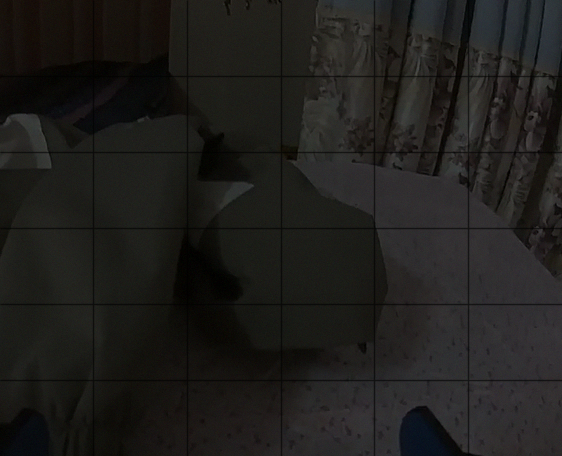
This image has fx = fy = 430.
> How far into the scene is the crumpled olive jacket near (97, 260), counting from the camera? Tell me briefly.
Estimated at 20.7 centimeters.
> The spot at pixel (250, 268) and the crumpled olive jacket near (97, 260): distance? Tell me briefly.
About 8.5 centimeters.
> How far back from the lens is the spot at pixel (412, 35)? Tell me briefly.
59.3 centimeters from the camera.
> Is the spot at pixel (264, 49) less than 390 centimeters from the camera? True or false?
true
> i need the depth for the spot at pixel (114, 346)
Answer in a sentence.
I'd estimate 16.5 centimeters.
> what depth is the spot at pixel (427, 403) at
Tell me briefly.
Close to 25.6 centimeters.
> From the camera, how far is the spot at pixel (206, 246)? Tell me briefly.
26.5 centimeters from the camera.
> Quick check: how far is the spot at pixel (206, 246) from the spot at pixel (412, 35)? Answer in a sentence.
The distance is about 52.1 centimeters.
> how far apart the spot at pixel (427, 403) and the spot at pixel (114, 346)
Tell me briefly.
Looks like 20.4 centimeters.
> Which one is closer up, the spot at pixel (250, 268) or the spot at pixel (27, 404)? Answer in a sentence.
The spot at pixel (27, 404) sits closer.
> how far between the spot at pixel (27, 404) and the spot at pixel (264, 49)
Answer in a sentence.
I'd say 268.3 centimeters.
